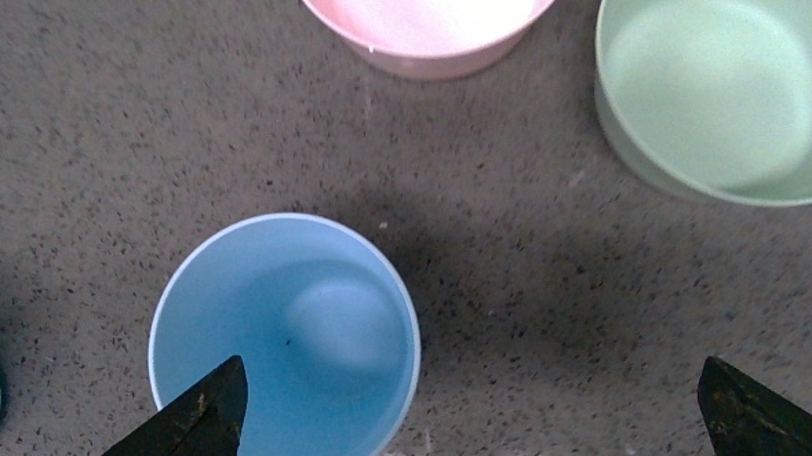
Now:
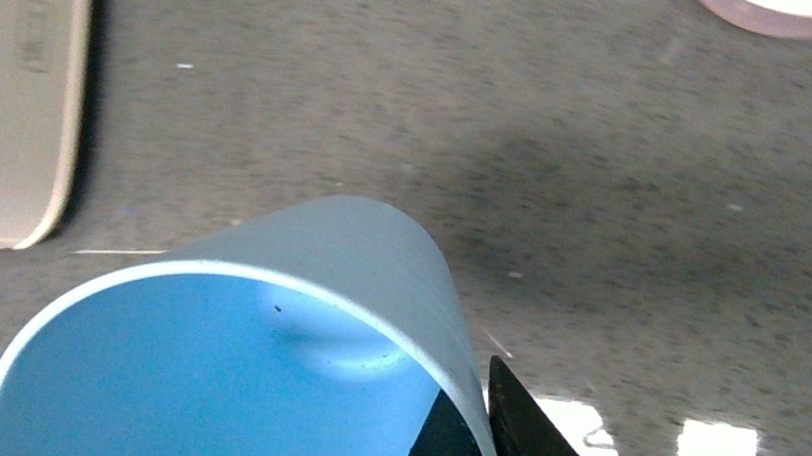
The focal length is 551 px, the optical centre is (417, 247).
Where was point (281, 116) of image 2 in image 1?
out of view
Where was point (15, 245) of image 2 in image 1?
out of view
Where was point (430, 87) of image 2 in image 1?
[103, 115]
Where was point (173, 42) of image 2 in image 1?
out of view
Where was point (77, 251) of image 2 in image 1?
out of view
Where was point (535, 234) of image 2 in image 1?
hidden
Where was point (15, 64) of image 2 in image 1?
out of view
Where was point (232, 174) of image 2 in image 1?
out of view
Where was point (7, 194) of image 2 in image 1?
out of view
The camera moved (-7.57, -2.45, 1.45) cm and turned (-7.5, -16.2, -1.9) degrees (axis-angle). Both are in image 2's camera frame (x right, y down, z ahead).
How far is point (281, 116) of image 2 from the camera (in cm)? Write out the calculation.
In image 1: out of view, so can't triangulate
Depth by eye: about 28.9 cm
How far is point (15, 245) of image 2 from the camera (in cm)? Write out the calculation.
In image 1: out of view, so can't triangulate
Depth by eye: about 31.3 cm
